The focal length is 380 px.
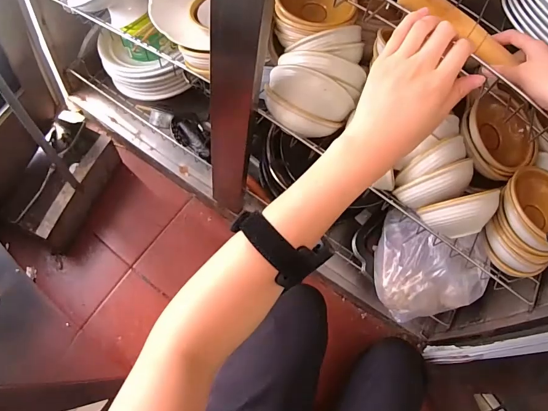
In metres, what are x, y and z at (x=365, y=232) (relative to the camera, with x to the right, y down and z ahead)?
(0.184, 0.054, 0.743)

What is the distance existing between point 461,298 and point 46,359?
987mm

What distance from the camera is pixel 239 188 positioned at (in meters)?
0.721

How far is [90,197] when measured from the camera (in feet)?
2.751

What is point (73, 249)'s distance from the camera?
83.1 centimetres

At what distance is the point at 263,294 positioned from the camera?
280 millimetres

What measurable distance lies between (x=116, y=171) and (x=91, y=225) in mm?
154

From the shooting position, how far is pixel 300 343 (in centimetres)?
58.1

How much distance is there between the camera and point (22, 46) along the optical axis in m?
0.664

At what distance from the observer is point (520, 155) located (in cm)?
51.1

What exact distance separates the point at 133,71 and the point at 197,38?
1.224 ft

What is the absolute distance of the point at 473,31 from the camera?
0.307 m

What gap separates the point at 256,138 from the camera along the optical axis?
30.71 inches

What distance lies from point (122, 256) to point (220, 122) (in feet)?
1.515

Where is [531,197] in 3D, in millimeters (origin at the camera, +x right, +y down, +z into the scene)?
(384, -11, 471)

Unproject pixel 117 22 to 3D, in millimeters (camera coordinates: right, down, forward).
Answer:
(-306, -356, 633)
